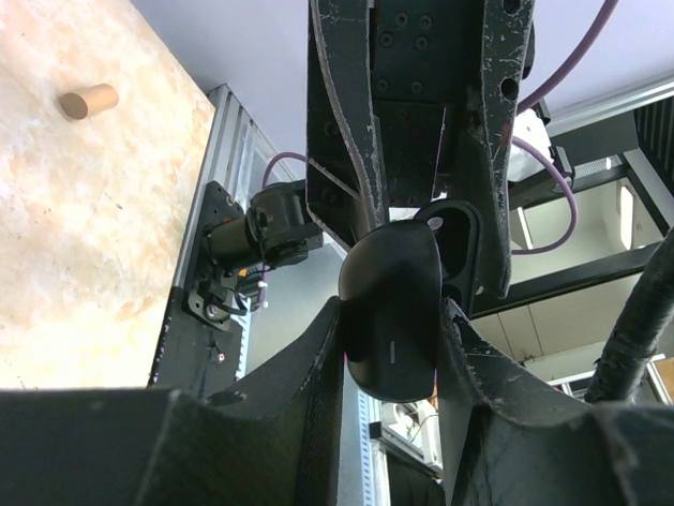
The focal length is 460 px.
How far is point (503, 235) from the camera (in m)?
0.16
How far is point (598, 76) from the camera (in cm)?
78.7
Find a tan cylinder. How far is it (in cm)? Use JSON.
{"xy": [87, 101], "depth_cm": 41.8}
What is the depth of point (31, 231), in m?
0.35
